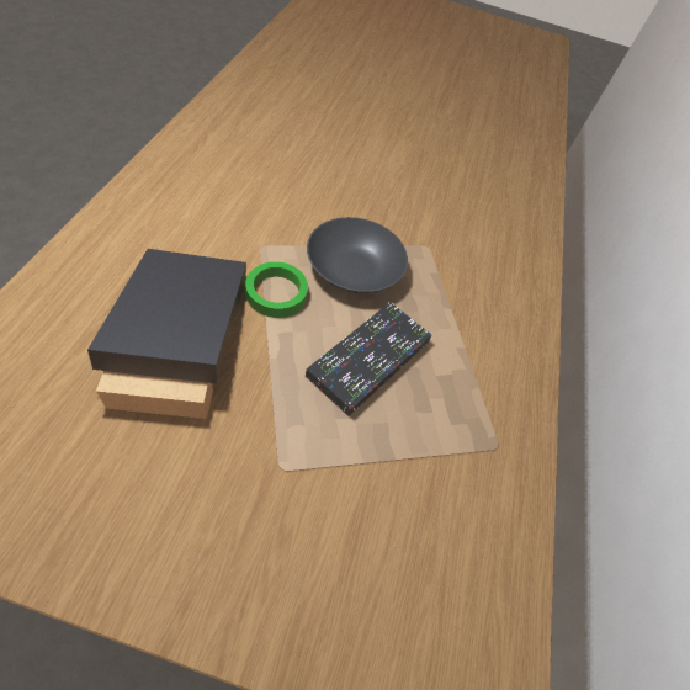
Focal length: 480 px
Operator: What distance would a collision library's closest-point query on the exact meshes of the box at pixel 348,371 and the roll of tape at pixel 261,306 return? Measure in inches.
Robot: 3.8 inches
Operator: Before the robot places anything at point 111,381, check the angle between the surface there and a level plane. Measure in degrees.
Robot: 0°
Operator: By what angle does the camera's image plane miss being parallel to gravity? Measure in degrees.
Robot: 55°
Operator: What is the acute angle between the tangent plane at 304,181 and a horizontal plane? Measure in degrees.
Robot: 0°
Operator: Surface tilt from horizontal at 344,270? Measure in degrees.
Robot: 0°
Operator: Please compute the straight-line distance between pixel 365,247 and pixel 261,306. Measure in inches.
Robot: 9.6 inches
